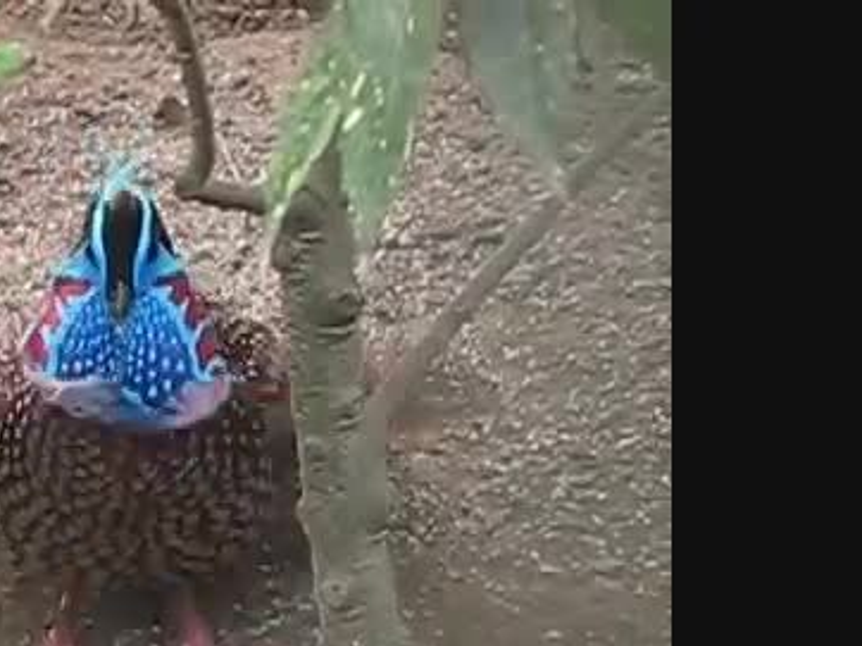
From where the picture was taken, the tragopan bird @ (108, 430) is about 316 cm away.
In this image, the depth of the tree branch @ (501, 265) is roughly 250 cm.
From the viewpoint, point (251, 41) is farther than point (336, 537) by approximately 141 cm.
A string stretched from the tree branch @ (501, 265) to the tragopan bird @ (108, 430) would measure 71 cm.
